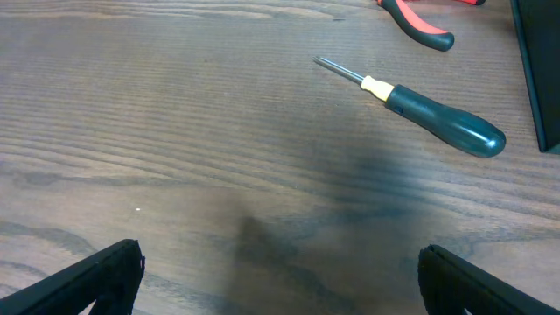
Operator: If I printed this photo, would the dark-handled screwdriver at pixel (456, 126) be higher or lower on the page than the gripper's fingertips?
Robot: Higher
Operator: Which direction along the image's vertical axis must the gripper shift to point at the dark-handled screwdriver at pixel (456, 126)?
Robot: Up
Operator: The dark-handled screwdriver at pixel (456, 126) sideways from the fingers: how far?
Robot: Right: 11.2 centimetres
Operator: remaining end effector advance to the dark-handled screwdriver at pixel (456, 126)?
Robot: Approximately 10.1 centimetres
